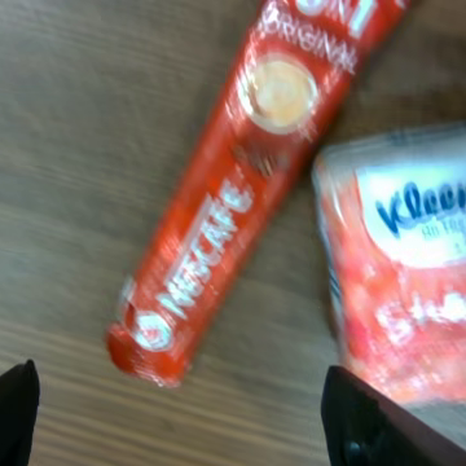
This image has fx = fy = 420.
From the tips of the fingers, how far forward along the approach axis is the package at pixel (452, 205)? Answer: 16 millimetres
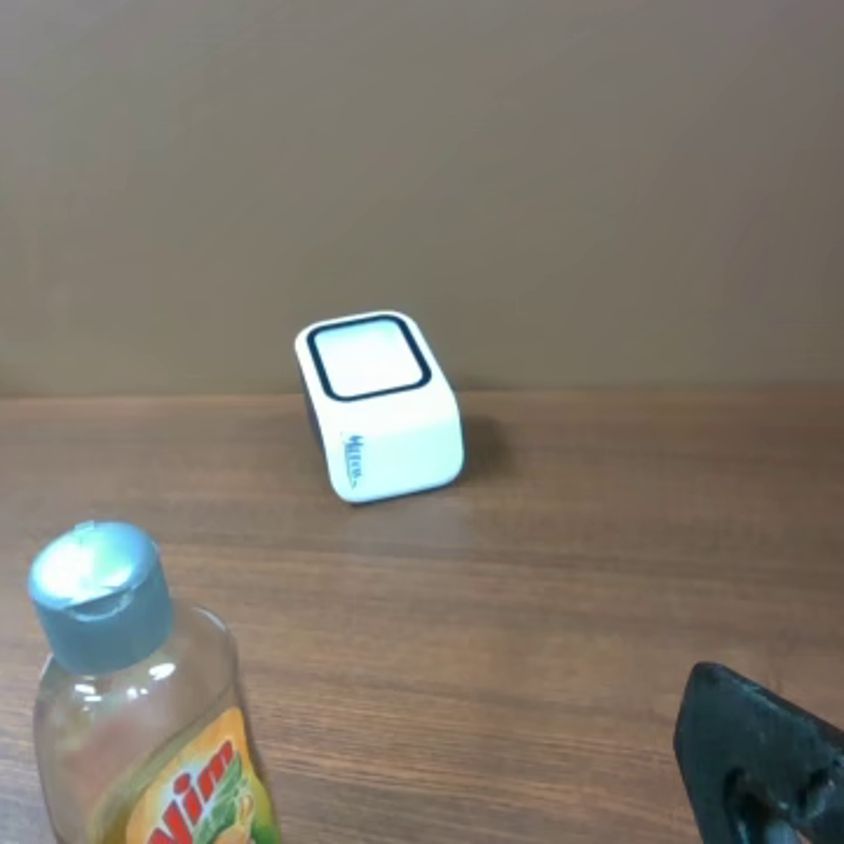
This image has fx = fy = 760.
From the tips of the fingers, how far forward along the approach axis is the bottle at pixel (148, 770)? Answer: 62 millimetres
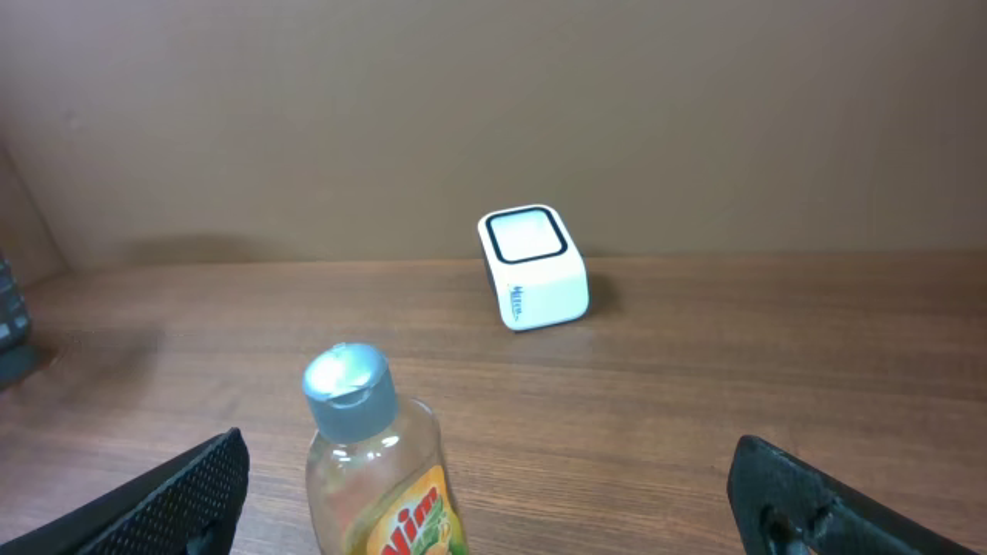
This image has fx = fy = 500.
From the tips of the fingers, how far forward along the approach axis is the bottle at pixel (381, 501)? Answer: 62 millimetres
